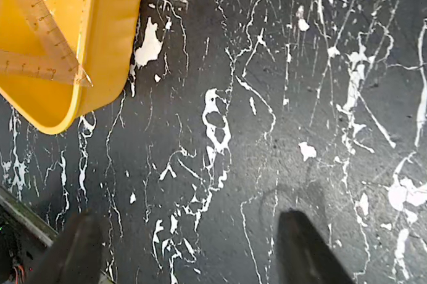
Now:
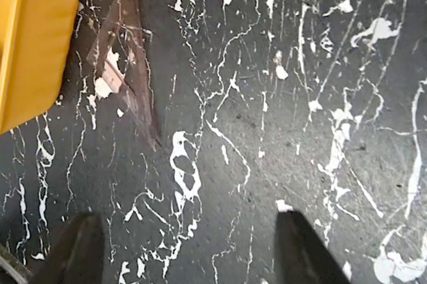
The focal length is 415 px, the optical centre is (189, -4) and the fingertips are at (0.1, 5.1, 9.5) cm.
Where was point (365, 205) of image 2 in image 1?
[379, 137]
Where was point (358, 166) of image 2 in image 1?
[372, 102]
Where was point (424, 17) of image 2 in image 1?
out of view
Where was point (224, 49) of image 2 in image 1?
[252, 10]
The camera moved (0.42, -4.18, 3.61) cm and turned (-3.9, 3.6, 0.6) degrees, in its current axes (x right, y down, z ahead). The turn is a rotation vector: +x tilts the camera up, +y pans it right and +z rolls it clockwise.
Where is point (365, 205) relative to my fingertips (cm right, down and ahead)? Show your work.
In image 1: (379, 137)
Lens distortion: small
Corrected for the turn = (379, 137) rotated by (3.9, -3.6, -0.6) degrees = (346, 101)
Disparity in y = 101 − 205 = -104 px
Pixels from centre = 101 − (-4) = 105 px
Depth = (focal length × move down − pixels from centre × move ahead) ÷ disparity = (415 × (-4.18) − 105 × 3.61) ÷ (-104) = (-1734.7 − 379.05) ÷ (-104) = -2113.75 ÷ (-104) = 20.3 cm
Right of the camera ≈ 8.6 cm
Down from the camera ≈ 9.5 cm
From the fingertips = (right, down, depth) − fingertips = (8.6, 9.5, 20.3) − (0.1, 5.1, 9.5) = (8.5, 4.4, 10.8) cm
Would closing now pinch that exact spot? no
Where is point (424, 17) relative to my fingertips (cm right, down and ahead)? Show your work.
In image 1: out of view, so can't triangulate
Depth ≈ 18.9 cm
Right of the camera = (x − centre x) × depth ÷ focal length = (424 − 189) × 18.9 ÷ 415 = 10.7 cm
Down from the camera = (y − centre y) × depth ÷ focal length = (17 − (-4)) × 18.9 ÷ 415 = 1.0 cm
From the fingertips = (right, down, depth) − fingertips = (10.7, 1.0, 18.9) − (0.1, 5.1, 9.5) = (10.6, -4.1, 9.4) cm
Would closing now pinch that exact spot? no
